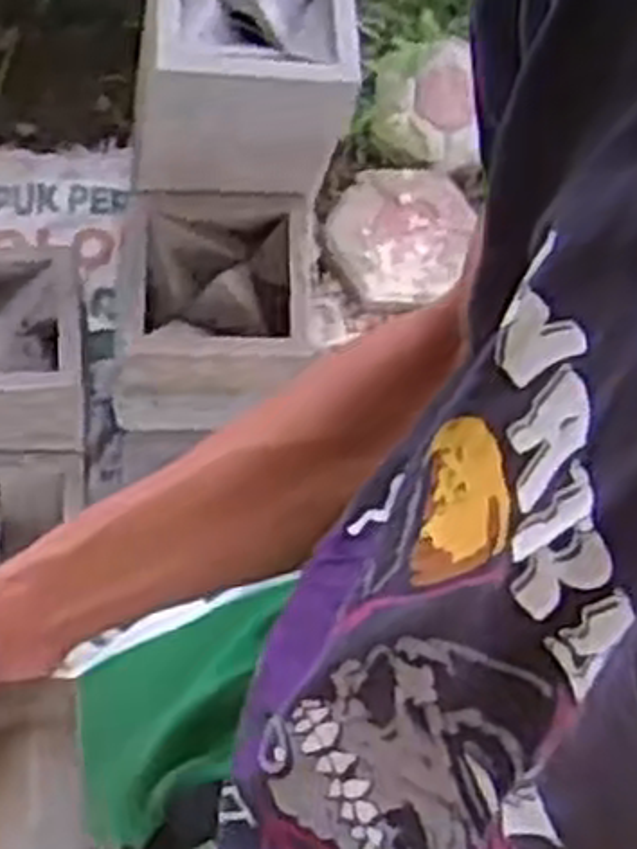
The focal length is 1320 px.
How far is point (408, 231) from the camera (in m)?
1.690
